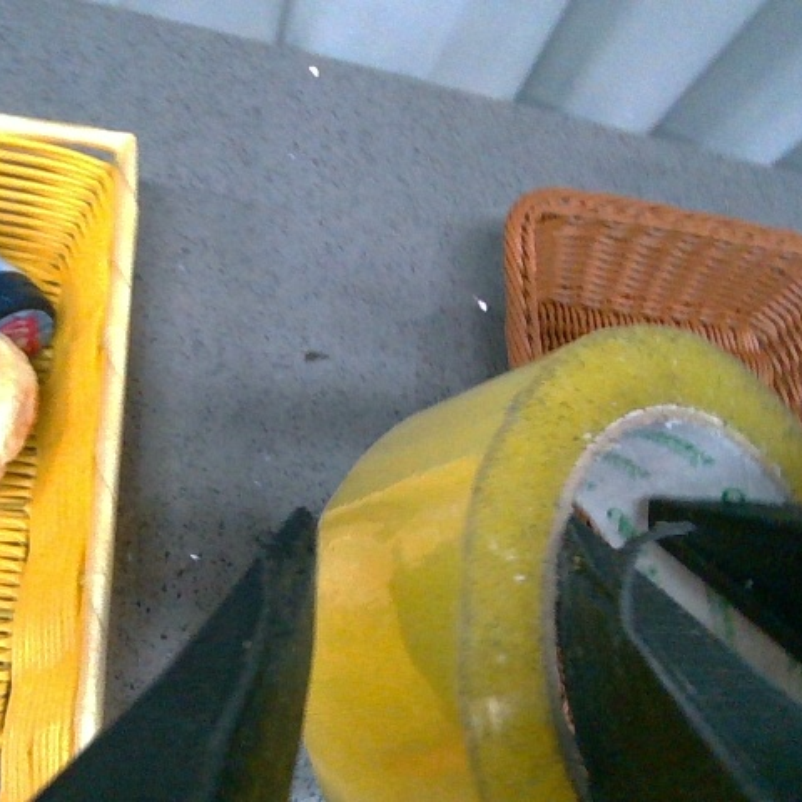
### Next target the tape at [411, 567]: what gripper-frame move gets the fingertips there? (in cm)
left by 0.3, down by 0.1, back by 0.6

